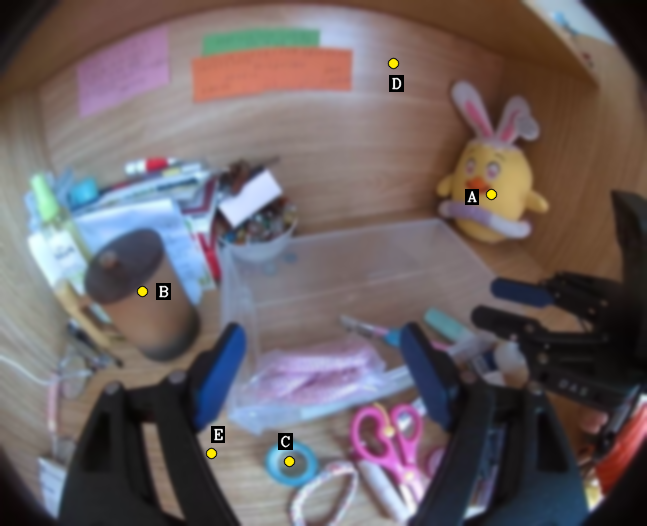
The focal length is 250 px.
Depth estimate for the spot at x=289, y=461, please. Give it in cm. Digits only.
15.5
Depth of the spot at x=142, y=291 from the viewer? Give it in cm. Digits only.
15.6
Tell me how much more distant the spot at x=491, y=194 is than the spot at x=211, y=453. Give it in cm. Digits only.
15.6
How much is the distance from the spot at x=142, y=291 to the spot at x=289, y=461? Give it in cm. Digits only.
18.1
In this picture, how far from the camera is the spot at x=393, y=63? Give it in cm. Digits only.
26.4
